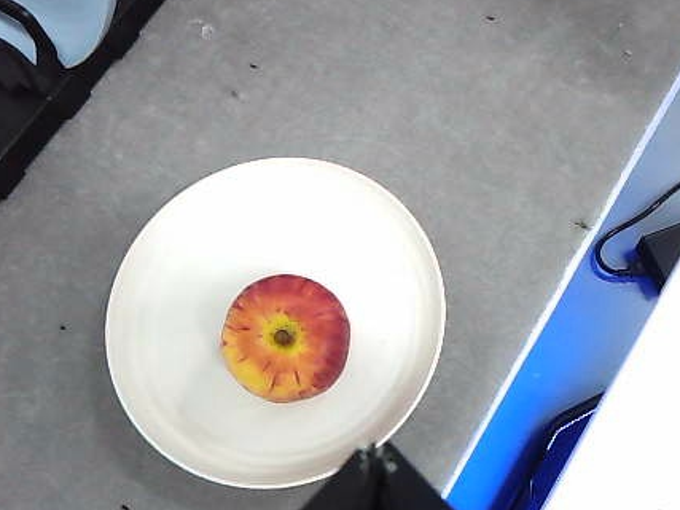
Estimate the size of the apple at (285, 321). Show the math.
Actual size ~ 7.4 cm
Edge pixels: (285, 274), (285, 402)
Size in pixels = 402 - 274 = 128 px
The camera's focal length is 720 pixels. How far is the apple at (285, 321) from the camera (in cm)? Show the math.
Depth = focal length * actual size / size in pixels = 720 * 7.4 / 128 = 41.6 cm
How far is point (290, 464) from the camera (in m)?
0.416
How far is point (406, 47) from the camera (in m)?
0.494
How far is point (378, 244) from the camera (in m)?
0.448
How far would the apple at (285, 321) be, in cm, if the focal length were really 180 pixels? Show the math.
Depth = focal length * actual size / size in pixels = 180 * 7.4 / 128 = 10.4 cm
